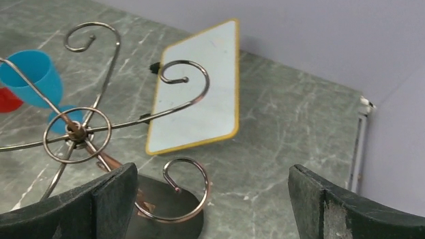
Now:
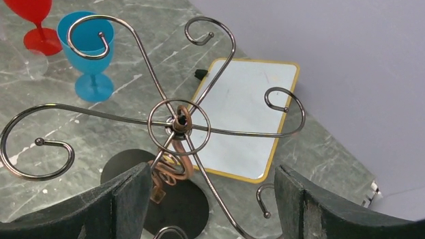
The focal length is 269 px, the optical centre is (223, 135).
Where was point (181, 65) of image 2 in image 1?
[137, 68]
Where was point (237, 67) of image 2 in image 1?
[186, 47]
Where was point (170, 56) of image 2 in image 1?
[123, 65]
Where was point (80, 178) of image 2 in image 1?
hidden
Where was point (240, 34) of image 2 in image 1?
[179, 18]
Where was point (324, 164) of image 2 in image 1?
[305, 100]
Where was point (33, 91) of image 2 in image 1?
[13, 144]
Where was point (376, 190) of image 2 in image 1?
[369, 104]
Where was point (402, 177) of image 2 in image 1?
[385, 79]
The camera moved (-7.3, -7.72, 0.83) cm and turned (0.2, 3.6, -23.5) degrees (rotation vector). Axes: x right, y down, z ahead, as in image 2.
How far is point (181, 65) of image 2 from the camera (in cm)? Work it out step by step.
Same point in image 1: (137, 68)
Lens distortion: small
Corrected for the turn = (137, 68) rotated by (-0.2, -3.6, 23.5) degrees = (153, 35)
Disparity in y = 35 − 65 = -30 px
Pixels from centre = 35 − 135 = -100 px
Depth = (focal length × move down − pixels from centre × move ahead) / disparity = (269 × (-7.72) − (-100) × 0.83) / (-30) = (-2076.68 − (-83)) / (-30) = -1993.68 / (-30) = 66.5 cm
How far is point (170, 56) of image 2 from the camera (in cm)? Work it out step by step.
Same point in image 1: (123, 65)
Lens distortion: small
Corrected for the turn = (123, 65) rotated by (-0.2, -3.6, 23.5) degrees = (141, 26)
Disparity in y = 26 − 56 = -30 px
Pixels from centre = 26 − 135 = -109 px
Depth = (focal length × move down − pixels from centre × move ahead) / disparity = (269 × (-7.72) − (-109) × 0.83) / (-30) = (-2076.68 − (-90.47)) / (-30) = -1986.21 / (-30) = 66.2 cm
